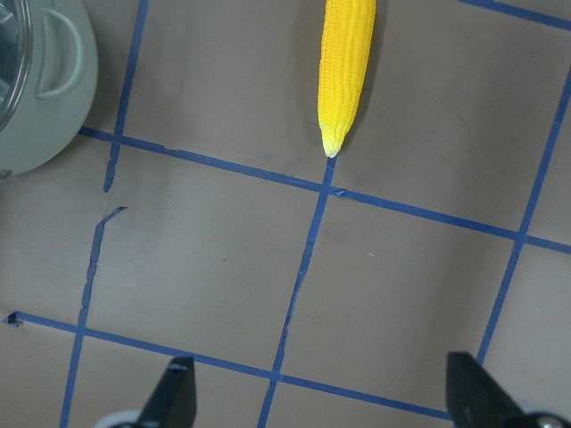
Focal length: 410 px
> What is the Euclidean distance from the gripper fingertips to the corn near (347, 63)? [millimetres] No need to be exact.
The corn near (347, 63) sits 333 millimetres from the gripper's fingertips.
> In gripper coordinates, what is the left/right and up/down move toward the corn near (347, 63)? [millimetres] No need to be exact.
Aligning the claw with the corn near (347, 63) in the gripper's own frame takes 46 millimetres right and 182 millimetres up.
